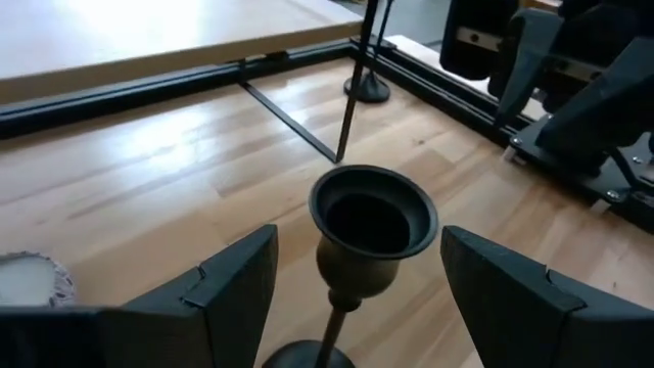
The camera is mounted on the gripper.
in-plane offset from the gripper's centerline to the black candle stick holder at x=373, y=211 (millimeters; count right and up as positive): [+4, +12]
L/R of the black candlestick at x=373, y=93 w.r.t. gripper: right
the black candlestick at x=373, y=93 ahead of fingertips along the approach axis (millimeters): 386
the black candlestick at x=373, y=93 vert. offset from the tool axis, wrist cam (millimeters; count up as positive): +20
